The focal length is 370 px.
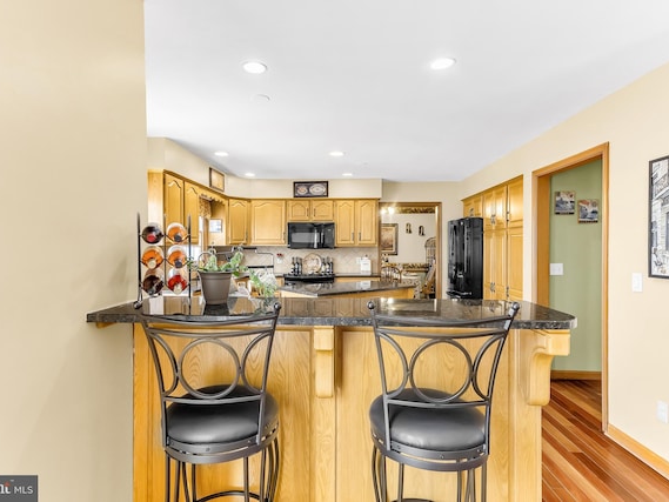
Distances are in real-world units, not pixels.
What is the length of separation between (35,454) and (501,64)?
2889 mm

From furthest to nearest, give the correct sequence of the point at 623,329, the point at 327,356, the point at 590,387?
the point at 590,387, the point at 623,329, the point at 327,356

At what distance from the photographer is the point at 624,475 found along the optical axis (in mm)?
2299

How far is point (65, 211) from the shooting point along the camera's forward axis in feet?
4.19

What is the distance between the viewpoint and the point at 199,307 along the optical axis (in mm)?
1605

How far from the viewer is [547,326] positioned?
4.52 feet

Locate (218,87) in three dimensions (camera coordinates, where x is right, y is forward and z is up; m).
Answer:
(-0.83, 2.63, 1.16)

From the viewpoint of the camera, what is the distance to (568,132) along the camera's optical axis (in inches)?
128

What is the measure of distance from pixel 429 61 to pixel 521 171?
2.36m

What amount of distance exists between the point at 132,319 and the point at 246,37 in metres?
1.58

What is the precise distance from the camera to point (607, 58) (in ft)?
7.30

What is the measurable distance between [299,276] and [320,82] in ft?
11.9

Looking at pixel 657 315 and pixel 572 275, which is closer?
pixel 657 315

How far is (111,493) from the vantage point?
153 centimetres

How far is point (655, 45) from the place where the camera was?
208 centimetres

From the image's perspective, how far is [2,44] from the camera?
1031 millimetres

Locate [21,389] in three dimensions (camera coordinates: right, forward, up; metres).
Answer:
(-0.92, 1.08, -0.41)

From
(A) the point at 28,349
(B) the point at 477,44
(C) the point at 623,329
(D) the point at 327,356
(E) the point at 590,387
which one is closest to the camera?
(A) the point at 28,349

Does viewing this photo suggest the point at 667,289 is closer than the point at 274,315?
No

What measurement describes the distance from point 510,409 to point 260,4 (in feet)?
7.19

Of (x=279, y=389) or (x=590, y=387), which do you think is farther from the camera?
(x=590, y=387)

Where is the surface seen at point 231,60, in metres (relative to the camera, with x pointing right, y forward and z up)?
(-0.63, 2.26, 1.16)

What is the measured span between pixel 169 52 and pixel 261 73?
0.55 meters
